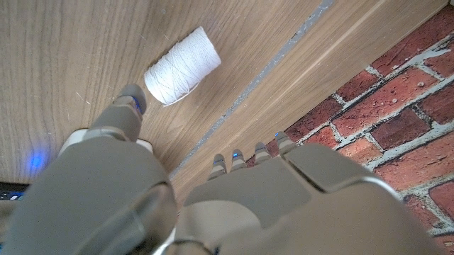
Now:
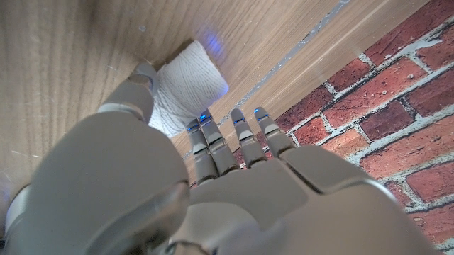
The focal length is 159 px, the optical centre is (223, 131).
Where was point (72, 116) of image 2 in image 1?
[114, 73]
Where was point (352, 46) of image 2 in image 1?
[352, 55]
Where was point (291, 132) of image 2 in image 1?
[300, 141]
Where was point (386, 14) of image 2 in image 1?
[379, 25]
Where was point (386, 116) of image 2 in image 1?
[399, 124]
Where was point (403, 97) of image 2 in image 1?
[415, 105]
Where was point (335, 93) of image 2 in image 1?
[343, 103]
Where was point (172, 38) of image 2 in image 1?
[182, 21]
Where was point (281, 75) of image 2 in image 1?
[279, 73]
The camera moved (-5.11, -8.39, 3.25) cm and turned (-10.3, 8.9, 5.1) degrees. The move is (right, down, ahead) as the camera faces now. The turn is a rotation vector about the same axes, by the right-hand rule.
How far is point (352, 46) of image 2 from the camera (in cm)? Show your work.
Match in image 1: (352, 55)
Lens distortion: small, but non-square pixels can throw off triangulation
Depth ~ 33.1 cm
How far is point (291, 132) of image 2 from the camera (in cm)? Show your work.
Match in image 1: (300, 141)
Lens distortion: small
Without the rotation = (300, 141) rotated by (10.3, -8.9, -5.1) degrees = (271, 107)
Disparity in y = 107 - 132 = -25 px
Pixels from centre = 107 - 131 = -24 px
Depth = (focal length * move down - pixels from centre * move ahead) / disparity = (159 * (-8.39) - (-24) * 3.25) / (-25) = (-1334.01 - (-78)) / (-25) = -1256.01 / (-25) = 50.2 cm
